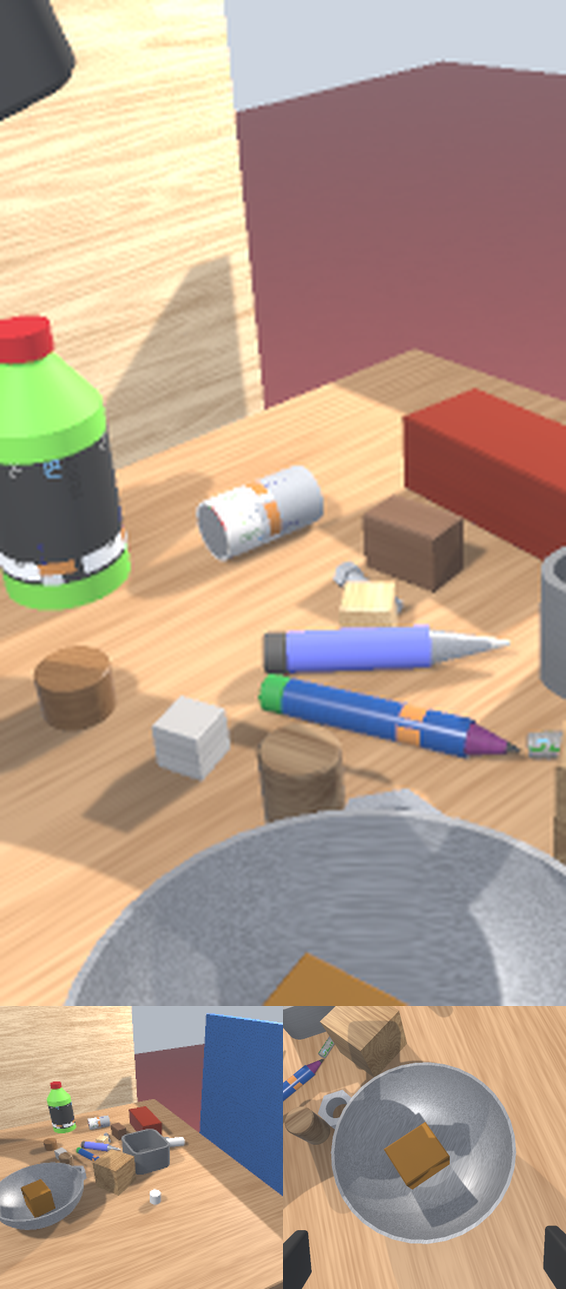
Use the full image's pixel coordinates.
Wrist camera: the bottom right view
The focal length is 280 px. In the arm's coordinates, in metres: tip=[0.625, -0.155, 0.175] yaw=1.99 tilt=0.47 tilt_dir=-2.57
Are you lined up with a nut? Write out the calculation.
Nut: at (331, 1106)
Going straight down, the gripper lands at: (436, 1234)
Gap right in the picture ≈ -0.120 m
Gap up in the picture ≈ 0.138 m
Picture right, in the arm's axes = (cos(yaw), sin(yaw)) = (cos(1.99), sin(1.99)) = (-0.407, 0.913)
Picture up, in the arm's axes = (-sin(yaw), cos(yaw)) = (-0.913, -0.407)
Move = gap right * picture right + gap up * picture up = -0.120 * (-0.407, 0.913) + 0.138 * (-0.913, -0.407) = (-0.077, -0.166) m
New position = tip + move = (0.625, -0.155) + (-0.077, -0.166) = (0.548, -0.321) m
Length of the move = sqrt((-0.077)^2 + (-0.166)^2) = 0.183 m
Lined up (within 0.02 m)? 0.183 >= 0.02, so no
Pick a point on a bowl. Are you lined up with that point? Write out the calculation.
Bowl: at (458, 1129)
Going straight down, the gripper lands at: (436, 1234)
Gap right in the picture ≈ 0.025 m
Gap up in the picture ≈ 0.105 m
Picture right, in the arm's axes = (cos(yaw), sin(yaw)) = (cos(1.99), sin(1.99)) = (-0.407, 0.913)
Picture up, in the arm's axes = (-sin(yaw), cos(yaw)) = (-0.913, -0.407)
Move = gap right * picture right + gap up * picture up = 0.025 * (-0.407, 0.913) + 0.105 * (-0.913, -0.407) = (-0.106, -0.020) m
New position = tip + move = (0.625, -0.155) + (-0.106, -0.020) = (0.519, -0.175) m
Length of the move = sqrt((-0.106)^2 + (-0.020)^2) = 0.108 m
Lined up (within 0.02 m)? 0.108 >= 0.02, so no
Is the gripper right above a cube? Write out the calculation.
Cube: at (366, 1030)
Going straight down, the gripper lands at: (436, 1234)
Gap right in the picture ≈ -0.068 m
Gap up in the picture ≈ 0.200 m
Picture right, in the arm's axes = (cos(yaw), sin(yaw)) = (cos(1.99), sin(1.99)) = (-0.407, 0.913)
Picture up, in the arm's axes = (-sin(yaw), cos(yaw)) = (-0.913, -0.407)
Move = gap right * picture right + gap up * picture up = -0.068 * (-0.407, 0.913) + 0.200 * (-0.913, -0.407) = (-0.155, -0.143) m
New position = tip + move = (0.625, -0.155) + (-0.155, -0.143) = (0.470, -0.298) m
Length of the move = sqrt((-0.155)^2 + (-0.143)^2) = 0.211 m
Lined up (within 0.02 m)? 0.211 >= 0.02, so no
